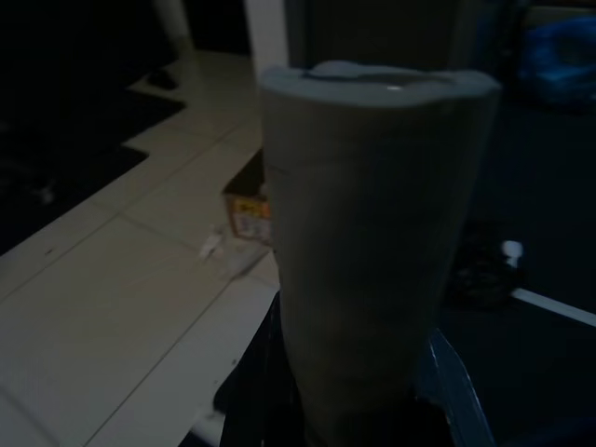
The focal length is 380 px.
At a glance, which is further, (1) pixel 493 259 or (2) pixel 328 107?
(1) pixel 493 259

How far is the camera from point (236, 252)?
1196mm

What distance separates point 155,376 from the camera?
91.9cm

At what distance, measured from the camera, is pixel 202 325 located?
101.1 centimetres

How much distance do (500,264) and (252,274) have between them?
68.7cm

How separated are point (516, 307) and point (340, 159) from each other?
1.09 metres

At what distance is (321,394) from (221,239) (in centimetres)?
121.0

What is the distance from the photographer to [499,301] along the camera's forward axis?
3.249ft

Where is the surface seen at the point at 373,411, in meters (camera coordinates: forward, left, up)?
(0.064, -0.012, -0.031)

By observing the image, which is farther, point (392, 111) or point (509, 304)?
point (509, 304)

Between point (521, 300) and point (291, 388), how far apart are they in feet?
3.63

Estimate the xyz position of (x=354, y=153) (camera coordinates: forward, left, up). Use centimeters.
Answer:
(5.8, -0.8, 1.1)

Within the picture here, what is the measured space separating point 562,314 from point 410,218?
112.4 centimetres

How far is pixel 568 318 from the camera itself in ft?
3.12

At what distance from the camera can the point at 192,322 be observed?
3.351 feet

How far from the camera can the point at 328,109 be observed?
0.182 feet

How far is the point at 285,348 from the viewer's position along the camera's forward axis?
6.7 cm

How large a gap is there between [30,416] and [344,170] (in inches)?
44.21

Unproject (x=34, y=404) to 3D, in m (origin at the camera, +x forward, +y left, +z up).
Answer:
(0.895, 0.621, -0.423)

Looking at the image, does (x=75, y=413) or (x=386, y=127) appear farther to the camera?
(x=75, y=413)

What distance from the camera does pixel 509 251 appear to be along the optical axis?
1.08 metres
